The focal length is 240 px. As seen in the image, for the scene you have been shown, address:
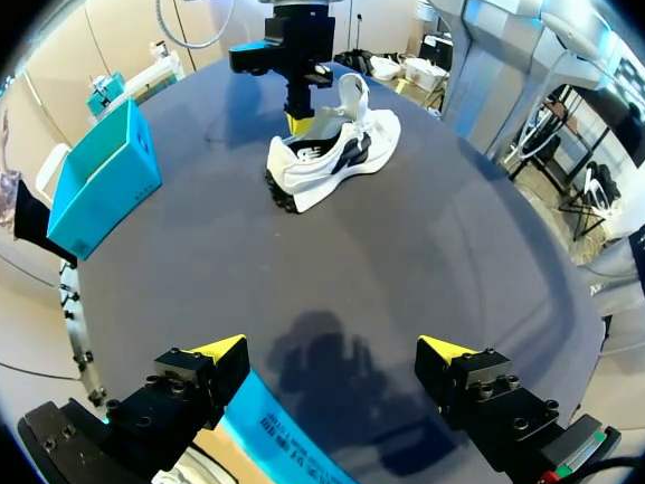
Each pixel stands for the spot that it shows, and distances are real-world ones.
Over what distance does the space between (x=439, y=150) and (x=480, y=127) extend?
42.7 cm

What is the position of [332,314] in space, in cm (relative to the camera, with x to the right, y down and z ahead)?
(1.3, 9.9, 31.2)

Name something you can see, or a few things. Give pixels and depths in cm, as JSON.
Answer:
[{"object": "sneaker", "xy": [335, 157], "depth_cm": 33.1}]

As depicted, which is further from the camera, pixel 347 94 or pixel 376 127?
pixel 376 127

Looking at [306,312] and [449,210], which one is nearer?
[306,312]

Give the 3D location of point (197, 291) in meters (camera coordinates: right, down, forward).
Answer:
(-0.198, 0.075, 0.329)

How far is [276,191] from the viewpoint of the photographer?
367 millimetres

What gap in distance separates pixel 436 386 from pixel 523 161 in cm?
144.7

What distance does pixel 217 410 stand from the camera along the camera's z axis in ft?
0.206

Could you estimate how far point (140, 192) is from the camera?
396 mm

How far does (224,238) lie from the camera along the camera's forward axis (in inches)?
14.43

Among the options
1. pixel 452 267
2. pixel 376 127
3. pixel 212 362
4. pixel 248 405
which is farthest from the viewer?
pixel 376 127

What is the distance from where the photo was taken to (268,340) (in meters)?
0.299

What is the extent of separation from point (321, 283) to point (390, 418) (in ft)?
0.723

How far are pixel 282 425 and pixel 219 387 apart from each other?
21.7 cm

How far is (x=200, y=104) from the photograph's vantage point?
0.568m

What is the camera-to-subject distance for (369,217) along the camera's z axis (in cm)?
37.6

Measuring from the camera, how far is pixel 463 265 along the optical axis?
33.6 cm
